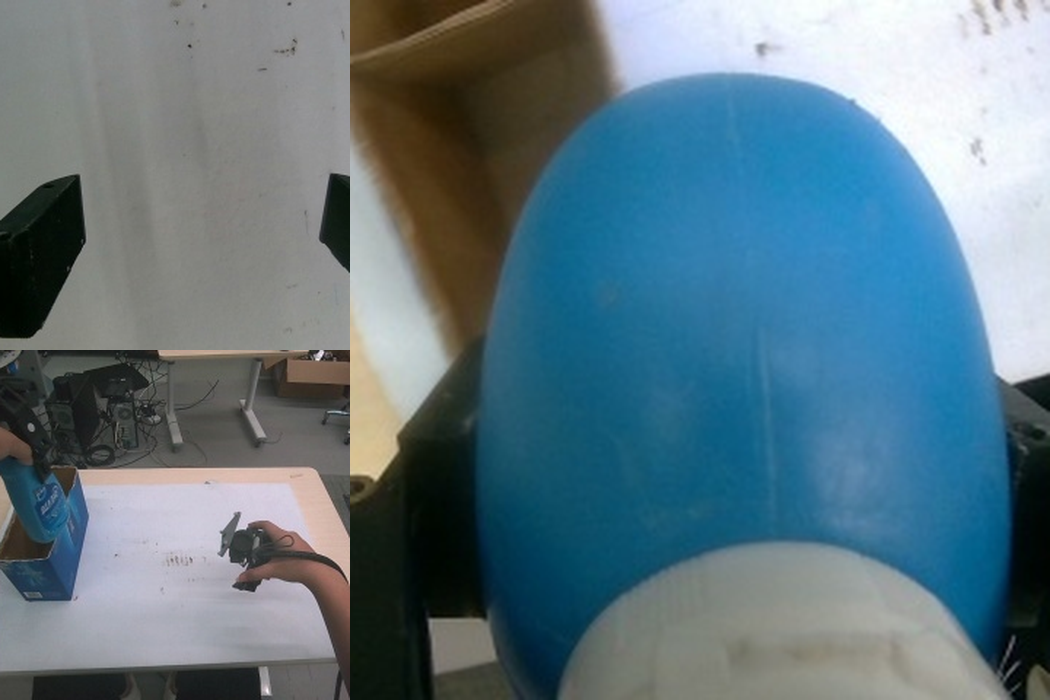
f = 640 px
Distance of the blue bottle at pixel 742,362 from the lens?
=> 6.4 cm
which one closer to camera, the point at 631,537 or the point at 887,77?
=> The point at 631,537
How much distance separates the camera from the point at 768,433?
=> 6.2 cm
